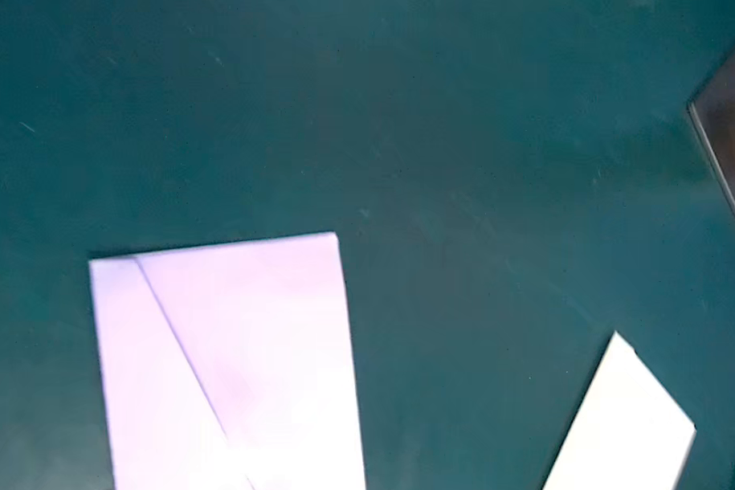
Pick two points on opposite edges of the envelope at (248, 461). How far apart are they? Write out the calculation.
Physical size ≈ 11.0 cm
Edge pixels: (114, 476), (361, 449)
Size in the image = √((361 - 114)² + (476 - 449)²) = 248 px
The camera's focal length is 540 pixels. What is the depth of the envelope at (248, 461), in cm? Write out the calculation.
Distance = focal length × physical size / size in the image = 540 × 11.0 / 248 = 24.0 cm
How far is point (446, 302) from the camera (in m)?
0.29
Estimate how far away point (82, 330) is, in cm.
21.4
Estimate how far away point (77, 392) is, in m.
0.21
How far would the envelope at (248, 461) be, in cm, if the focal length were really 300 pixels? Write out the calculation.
Distance = focal length × physical size / size in the image = 300 × 11.0 / 248 = 13.3 cm
